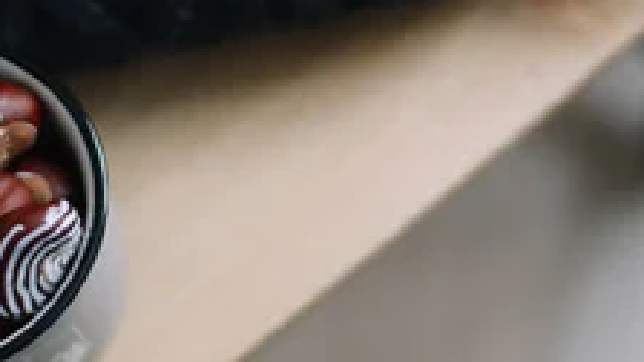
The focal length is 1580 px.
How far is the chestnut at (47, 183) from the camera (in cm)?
51.1
